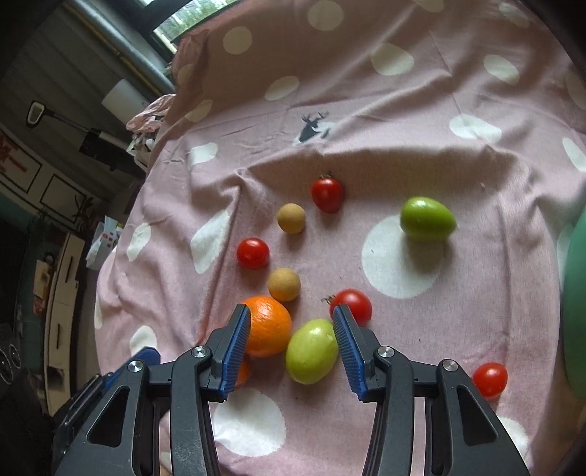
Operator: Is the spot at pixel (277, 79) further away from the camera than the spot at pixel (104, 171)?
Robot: No.
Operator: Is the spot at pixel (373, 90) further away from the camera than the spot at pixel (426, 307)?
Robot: Yes.
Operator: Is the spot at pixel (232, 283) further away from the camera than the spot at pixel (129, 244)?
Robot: No.
